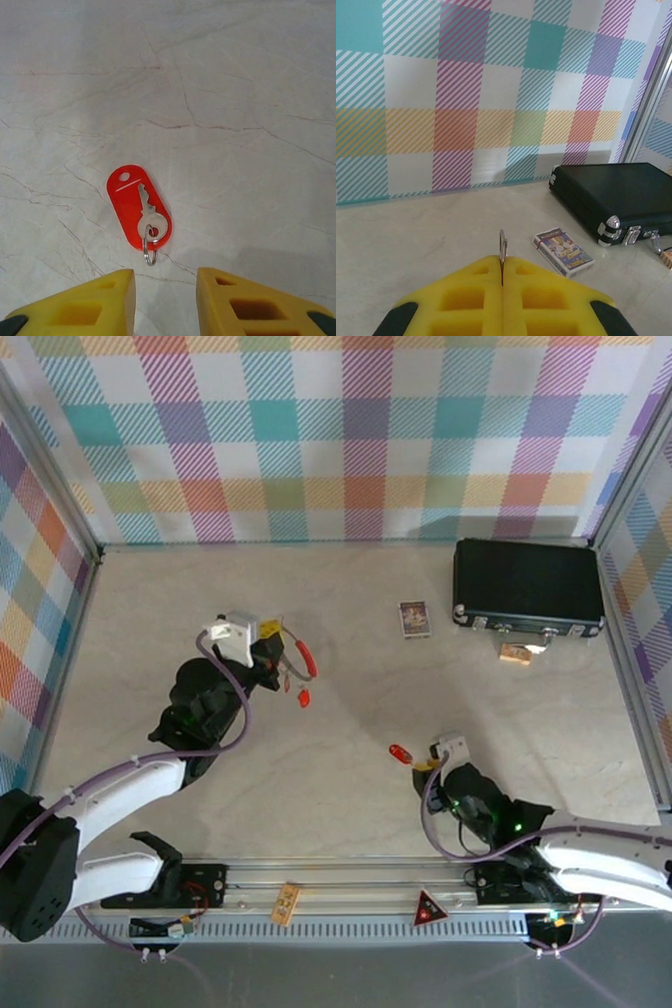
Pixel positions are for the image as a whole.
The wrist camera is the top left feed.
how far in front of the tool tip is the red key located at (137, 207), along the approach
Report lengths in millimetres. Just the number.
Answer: 51
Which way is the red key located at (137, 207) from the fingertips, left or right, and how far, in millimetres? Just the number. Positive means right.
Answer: -13
